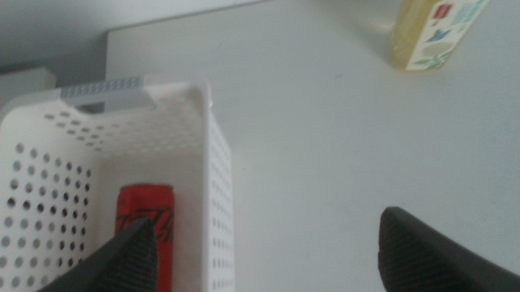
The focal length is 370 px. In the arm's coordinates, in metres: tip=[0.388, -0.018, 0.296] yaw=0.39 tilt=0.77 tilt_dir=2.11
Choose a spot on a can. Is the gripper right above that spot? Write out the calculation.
Can: pixel (145, 199)
Spot straight below the gripper: (309, 270)
Gap right in the picture ≈ -0.145 m
Gap up in the picture ≈ 0.067 m
Picture right, in the arm's axes = (cos(yaw), sin(yaw)) = (cos(0.39), sin(0.39)) = (0.925, 0.380)
Picture up, in the arm's axes = (-sin(yaw), cos(yaw)) = (-0.380, 0.925)
Move = gap right × picture right + gap up × picture up = -0.145 × (0.925, 0.380) + 0.067 × (-0.380, 0.925) = (-0.160, 0.007) m
New position = tip + move = (0.388, -0.018) + (-0.160, 0.007) = (0.228, -0.011) m
Length of the move = √((-0.160)² + 0.007²) = 0.160 m
Lined up (within 0.02 m)? 0.160 ≥ 0.02, so no
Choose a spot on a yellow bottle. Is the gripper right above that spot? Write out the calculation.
Yellow bottle: pixel (434, 23)
Spot straight below the gripper: (309, 270)
Gap right in the picture ≈ 0.127 m
Gap up in the picture ≈ 0.190 m
Picture right, in the arm's axes = (cos(yaw), sin(yaw)) = (cos(0.39), sin(0.39)) = (0.925, 0.380)
Picture up, in the arm's axes = (-sin(yaw), cos(yaw)) = (-0.380, 0.925)
Move = gap right × picture right + gap up × picture up = 0.127 × (0.925, 0.380) + 0.190 × (-0.380, 0.925) = (0.045, 0.224) m
New position = tip + move = (0.388, -0.018) + (0.045, 0.224) = (0.433, 0.206) m
Length of the move = √(0.045² + 0.224²) = 0.228 m
Lined up (within 0.02 m)? 0.228 ≥ 0.02, so no
